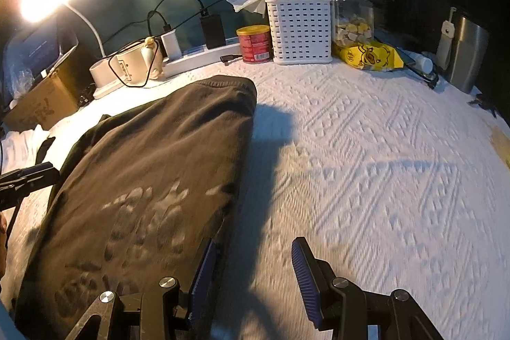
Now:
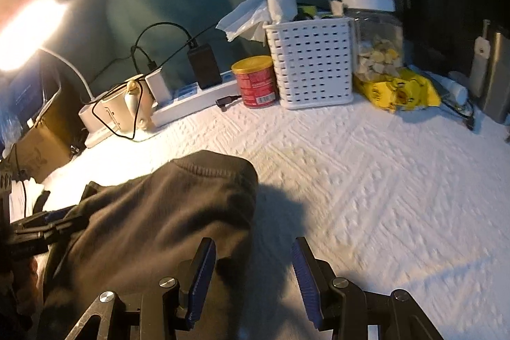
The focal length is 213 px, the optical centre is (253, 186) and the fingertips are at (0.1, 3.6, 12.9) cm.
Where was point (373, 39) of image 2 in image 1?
[351, 17]
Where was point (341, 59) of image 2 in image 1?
[322, 28]
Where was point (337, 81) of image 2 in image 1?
[319, 44]
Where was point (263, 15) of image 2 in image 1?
out of view
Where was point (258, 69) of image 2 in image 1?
[258, 32]
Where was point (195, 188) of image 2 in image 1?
[210, 95]
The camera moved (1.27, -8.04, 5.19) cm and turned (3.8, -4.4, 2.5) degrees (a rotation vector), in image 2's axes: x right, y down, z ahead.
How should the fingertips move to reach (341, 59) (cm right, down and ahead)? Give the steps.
Same point in image 1: (322, 28)
Lens distortion: too large to triangulate
Depth by eye ≈ 19.7 cm
Right of the camera ≈ 10.0 cm
Down from the camera ≈ -14.5 cm
Offset = (right, down, depth) - fingertips = (10.0, -14.5, 19.7) - (0.1, 3.6, 12.9) = (9.9, -18.1, 6.8) cm
Between the fingers? no
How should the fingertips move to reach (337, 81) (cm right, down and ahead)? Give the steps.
Same point in image 1: (319, 44)
Lens distortion: too large to triangulate
Depth by eye ≈ 22.0 cm
Right of the camera ≈ 10.1 cm
Down from the camera ≈ -12.7 cm
Offset = (right, down, depth) - fingertips = (10.1, -12.7, 22.0) - (0.1, 3.6, 12.9) = (10.0, -16.3, 9.1) cm
Between the fingers? no
